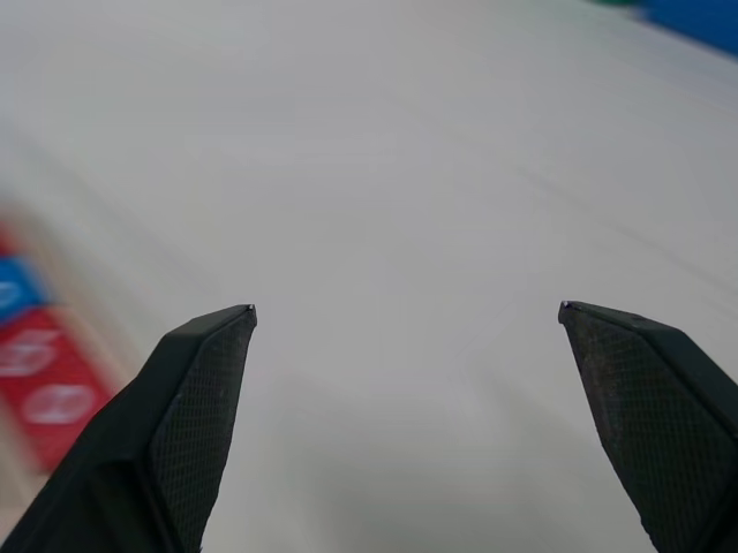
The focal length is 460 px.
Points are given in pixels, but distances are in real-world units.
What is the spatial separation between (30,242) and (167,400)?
0.631ft

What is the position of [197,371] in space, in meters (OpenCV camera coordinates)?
(-0.026, 0.015, 0.070)

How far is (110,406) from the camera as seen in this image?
6.3 cm

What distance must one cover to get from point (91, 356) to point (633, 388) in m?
0.170

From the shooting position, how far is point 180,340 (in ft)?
0.246

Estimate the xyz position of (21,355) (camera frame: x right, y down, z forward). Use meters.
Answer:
(-0.124, 0.029, 0.163)

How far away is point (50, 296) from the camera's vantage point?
0.181m

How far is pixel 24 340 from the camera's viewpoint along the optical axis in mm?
167

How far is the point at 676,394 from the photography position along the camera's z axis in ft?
0.217

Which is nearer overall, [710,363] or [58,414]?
[710,363]

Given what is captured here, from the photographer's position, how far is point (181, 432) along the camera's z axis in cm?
6.5

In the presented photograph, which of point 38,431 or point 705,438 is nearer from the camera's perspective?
point 705,438

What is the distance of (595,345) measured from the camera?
0.294ft

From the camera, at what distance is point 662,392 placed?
0.069m

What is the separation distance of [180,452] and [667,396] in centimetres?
7.2

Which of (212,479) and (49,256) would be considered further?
(49,256)

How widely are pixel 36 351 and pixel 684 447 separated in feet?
0.635

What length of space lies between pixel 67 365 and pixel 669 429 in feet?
0.590

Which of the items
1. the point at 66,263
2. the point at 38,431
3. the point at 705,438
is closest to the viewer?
the point at 705,438

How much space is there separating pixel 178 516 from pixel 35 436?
0.120 metres

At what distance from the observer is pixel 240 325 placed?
94 mm

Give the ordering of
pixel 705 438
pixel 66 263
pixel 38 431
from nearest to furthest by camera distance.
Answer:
pixel 705 438, pixel 38 431, pixel 66 263

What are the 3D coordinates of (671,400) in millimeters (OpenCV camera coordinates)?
(46, 19, 67)
